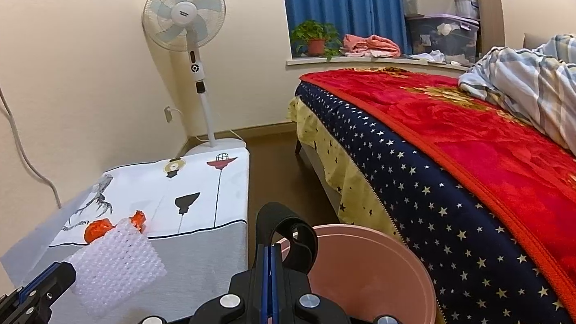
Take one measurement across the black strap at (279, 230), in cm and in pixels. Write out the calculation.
True span ≈ 4.0 cm
Endpoints: (258, 214), (315, 260)
Span in the image = √((315 − 258)² + (260 − 214)²) = 73 px
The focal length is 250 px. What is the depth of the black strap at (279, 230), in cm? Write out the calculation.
Depth = focal length × true span / span in the image = 250 × 4.0 / 73 = 13.7 cm
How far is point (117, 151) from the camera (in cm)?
79.1
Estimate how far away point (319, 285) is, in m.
0.41
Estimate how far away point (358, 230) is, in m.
0.37
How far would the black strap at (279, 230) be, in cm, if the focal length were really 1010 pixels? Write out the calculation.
Depth = focal length × true span / span in the image = 1010 × 4.0 / 73 = 55.3 cm
